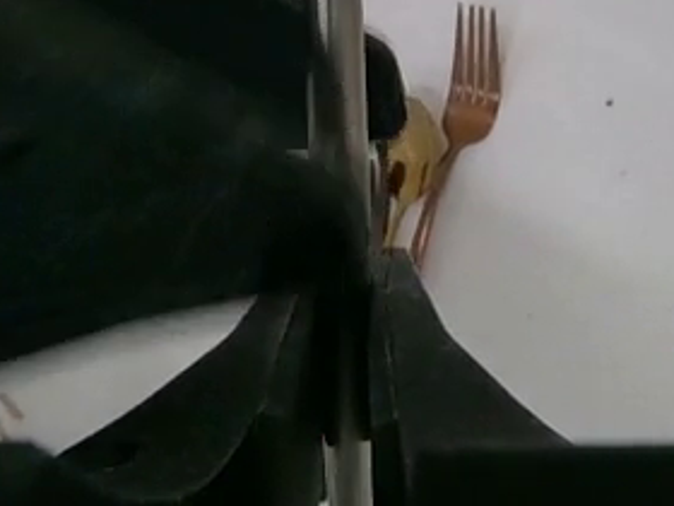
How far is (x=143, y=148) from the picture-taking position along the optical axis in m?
0.083

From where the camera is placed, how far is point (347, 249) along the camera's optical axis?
10.6cm

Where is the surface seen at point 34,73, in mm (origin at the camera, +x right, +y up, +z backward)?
(-25, 15, -80)

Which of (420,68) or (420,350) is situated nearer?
(420,350)

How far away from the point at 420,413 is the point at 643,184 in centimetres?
29.9

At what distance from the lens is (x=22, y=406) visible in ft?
1.974

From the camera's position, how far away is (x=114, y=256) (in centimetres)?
8.7

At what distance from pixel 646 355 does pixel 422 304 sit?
0.856ft

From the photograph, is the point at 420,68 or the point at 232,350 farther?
the point at 420,68

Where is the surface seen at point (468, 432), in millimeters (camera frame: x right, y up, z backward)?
(11, -14, -79)

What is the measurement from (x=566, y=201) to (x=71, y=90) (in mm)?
321

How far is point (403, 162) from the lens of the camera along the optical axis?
0.417 m

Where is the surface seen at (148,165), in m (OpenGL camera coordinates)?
(-0.016, 0.008, -0.083)

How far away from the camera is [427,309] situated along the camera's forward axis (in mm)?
115

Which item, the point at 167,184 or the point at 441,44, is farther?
the point at 441,44

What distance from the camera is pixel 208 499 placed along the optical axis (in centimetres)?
4.9

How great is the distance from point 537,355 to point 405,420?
310 millimetres

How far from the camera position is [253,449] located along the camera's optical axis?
0.077 metres

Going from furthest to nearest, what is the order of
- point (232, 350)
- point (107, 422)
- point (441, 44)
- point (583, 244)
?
point (107, 422) > point (441, 44) > point (583, 244) > point (232, 350)

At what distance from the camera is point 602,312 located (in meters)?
0.366

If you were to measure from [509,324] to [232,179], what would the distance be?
31.9 cm

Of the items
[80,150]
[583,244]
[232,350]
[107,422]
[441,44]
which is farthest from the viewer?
[107,422]

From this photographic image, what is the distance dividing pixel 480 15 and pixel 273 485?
37.5 centimetres
